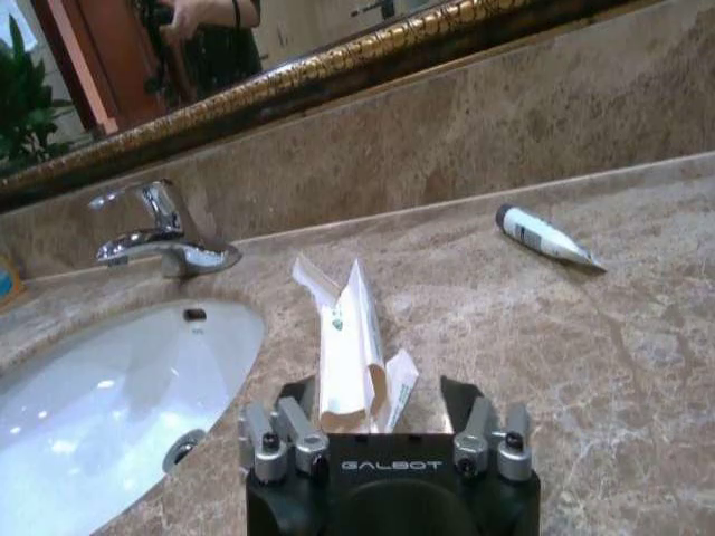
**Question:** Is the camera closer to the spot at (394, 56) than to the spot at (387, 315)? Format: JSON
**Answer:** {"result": false}

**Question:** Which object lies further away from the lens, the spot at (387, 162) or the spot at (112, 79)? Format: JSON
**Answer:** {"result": "spot at (112, 79)"}

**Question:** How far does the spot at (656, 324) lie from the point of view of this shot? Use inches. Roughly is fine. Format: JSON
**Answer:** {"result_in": 9}

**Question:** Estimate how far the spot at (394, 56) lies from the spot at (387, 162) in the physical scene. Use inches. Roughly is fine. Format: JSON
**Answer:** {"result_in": 4}

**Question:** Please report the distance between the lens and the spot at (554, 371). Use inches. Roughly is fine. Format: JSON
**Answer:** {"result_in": 9}

